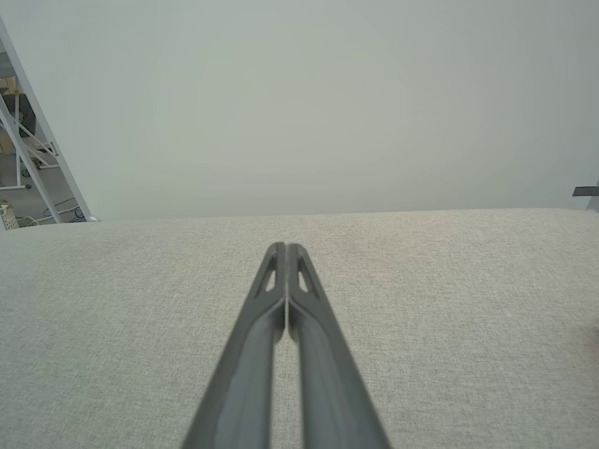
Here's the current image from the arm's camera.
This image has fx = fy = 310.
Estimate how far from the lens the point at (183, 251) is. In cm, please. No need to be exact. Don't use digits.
thirty-eight centimetres
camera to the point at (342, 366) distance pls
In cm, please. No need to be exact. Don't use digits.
six centimetres
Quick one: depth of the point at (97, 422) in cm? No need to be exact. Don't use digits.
twenty centimetres
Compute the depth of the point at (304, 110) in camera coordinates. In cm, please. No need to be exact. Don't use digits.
sixty centimetres
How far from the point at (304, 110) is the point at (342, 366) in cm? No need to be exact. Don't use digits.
fifty-nine centimetres
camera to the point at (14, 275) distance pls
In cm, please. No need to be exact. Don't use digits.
thirty-seven centimetres
